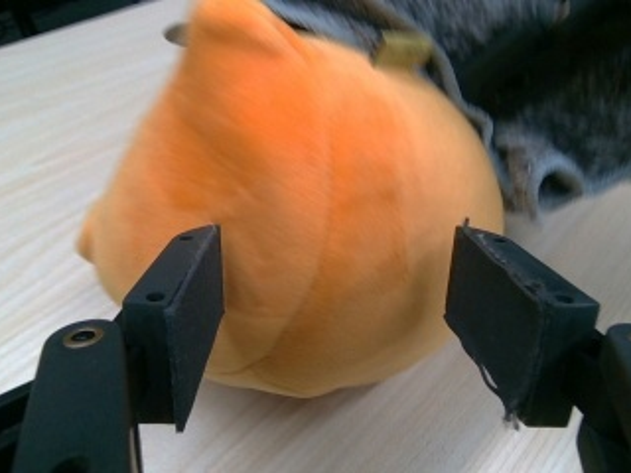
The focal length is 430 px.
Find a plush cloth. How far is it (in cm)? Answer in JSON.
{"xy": [614, 129], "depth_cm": 12.9}
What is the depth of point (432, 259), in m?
0.111
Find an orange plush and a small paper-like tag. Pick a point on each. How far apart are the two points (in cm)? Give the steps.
Orange plush: at (306, 148), depth ≈ 11.4 cm
Small paper-like tag: at (405, 48), depth ≈ 13.1 cm
Offset across the image ≈ 4.6 cm
Depth offset = 13.1 - 11.4 = 1.7 cm
Total distance = √(offset across the image² + depth offset²) = √(4.6² + 1.7²) = 4.9 cm
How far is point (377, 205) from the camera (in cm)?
11.9
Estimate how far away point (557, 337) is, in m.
0.070
